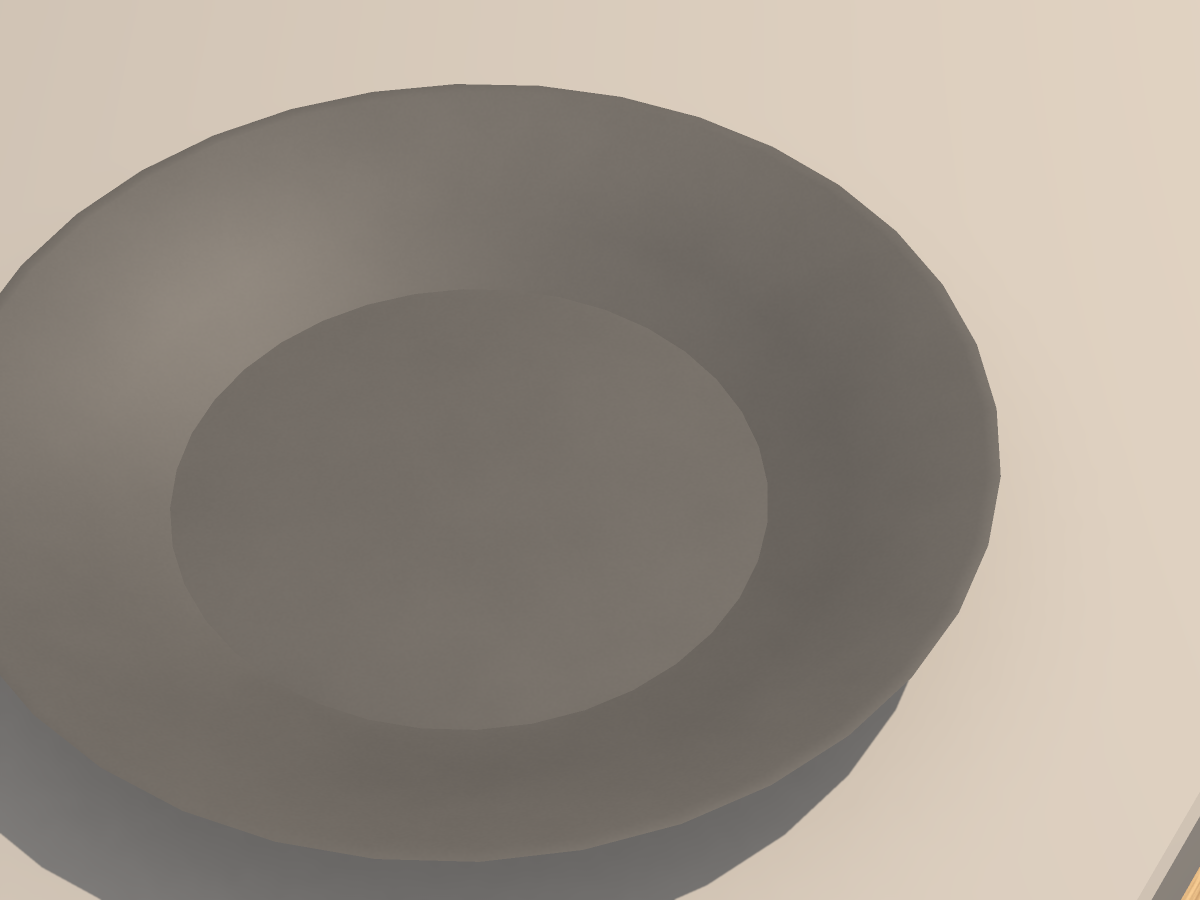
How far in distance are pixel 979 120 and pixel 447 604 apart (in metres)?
0.196

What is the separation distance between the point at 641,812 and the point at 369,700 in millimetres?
71

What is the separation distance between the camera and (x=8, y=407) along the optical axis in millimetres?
694

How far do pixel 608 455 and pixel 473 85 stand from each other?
104mm

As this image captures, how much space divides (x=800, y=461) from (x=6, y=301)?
0.567ft

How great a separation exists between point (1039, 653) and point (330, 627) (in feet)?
0.471

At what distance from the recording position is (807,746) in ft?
2.051

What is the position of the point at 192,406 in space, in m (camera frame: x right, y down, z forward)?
(-0.088, -0.009, 0.714)

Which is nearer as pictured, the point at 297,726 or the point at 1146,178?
the point at 297,726

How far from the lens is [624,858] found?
63.7cm

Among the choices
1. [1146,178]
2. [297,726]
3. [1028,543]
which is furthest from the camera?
[1146,178]

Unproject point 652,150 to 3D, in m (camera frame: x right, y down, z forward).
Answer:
(0.012, -0.067, 0.747)

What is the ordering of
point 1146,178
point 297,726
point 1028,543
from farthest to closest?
point 1146,178 → point 1028,543 → point 297,726

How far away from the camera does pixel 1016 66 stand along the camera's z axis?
0.798 metres

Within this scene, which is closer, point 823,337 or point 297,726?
point 297,726

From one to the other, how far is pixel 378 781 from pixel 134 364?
5.05 inches

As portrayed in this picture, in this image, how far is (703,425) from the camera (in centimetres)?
71.1

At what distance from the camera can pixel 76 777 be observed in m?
0.651

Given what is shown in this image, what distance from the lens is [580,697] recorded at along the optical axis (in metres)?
0.659

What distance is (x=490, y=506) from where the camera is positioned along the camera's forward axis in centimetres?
69.5

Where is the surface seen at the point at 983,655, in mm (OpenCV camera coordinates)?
(78, 42, 671)

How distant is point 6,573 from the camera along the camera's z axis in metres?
0.662
